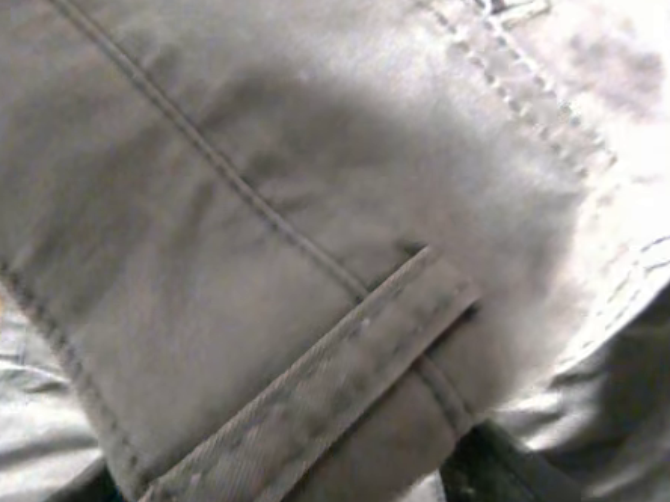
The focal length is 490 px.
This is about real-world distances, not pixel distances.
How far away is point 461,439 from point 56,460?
138mm

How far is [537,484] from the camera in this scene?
2.46 inches

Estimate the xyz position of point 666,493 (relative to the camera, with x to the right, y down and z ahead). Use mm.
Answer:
(114, 84, 172)

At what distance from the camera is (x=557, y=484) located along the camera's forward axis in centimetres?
6.2

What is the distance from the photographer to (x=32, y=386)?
0.483 feet

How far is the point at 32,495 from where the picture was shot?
6.00 inches

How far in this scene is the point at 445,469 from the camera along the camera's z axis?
76 mm

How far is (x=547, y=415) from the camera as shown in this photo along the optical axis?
164mm

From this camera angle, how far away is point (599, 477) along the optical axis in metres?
0.168

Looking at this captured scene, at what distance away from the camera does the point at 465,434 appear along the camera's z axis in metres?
0.073

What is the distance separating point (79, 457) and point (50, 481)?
1.3 centimetres

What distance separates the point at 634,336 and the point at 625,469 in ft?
0.153

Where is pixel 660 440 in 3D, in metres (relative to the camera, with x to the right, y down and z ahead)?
(0.111, 0.065, 0.170)

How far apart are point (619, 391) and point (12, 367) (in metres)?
0.196

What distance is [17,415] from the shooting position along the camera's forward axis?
5.86 inches

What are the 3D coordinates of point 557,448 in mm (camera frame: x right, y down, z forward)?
(73, 65, 163)

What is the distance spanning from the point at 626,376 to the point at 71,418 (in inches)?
7.14
